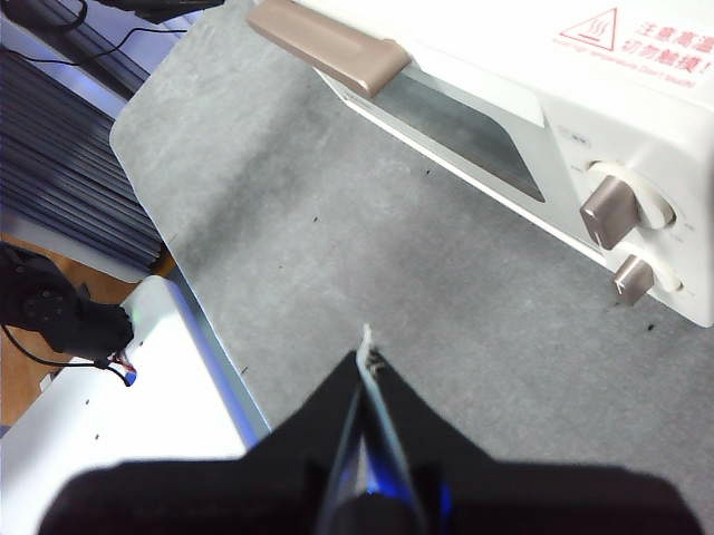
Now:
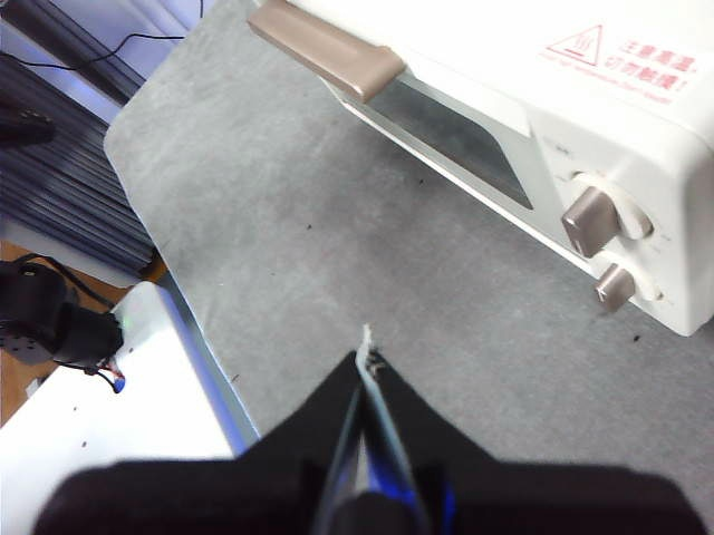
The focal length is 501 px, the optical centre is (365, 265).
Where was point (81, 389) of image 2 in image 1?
[93, 383]
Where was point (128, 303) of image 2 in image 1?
[138, 297]
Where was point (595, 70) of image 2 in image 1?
[612, 55]
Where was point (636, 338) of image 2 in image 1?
[650, 327]
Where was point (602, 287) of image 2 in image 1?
[621, 279]
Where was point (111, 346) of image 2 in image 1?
[121, 339]
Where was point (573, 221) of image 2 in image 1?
[593, 212]
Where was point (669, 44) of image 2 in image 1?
[688, 25]
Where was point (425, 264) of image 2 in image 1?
[434, 255]
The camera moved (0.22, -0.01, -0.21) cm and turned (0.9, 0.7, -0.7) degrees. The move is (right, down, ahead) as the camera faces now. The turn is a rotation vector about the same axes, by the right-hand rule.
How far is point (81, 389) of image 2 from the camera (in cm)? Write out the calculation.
Match in image 1: (93, 383)
Lens distortion: small
Corrected for the turn = (93, 383) rotated by (-0.9, -0.7, 0.7) degrees = (82, 389)
Shift in x = 82 - 81 = 1 px, too small to triangulate
Depth by eye ≈ 58.0 cm
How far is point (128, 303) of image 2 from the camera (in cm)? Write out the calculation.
Match in image 1: (138, 297)
Lens distortion: small
Corrected for the turn = (138, 297) rotated by (-0.9, -0.7, 0.7) degrees = (130, 302)
Shift in x = 130 - 128 = 2 px, too small to triangulate
Depth by eye ≈ 60.1 cm
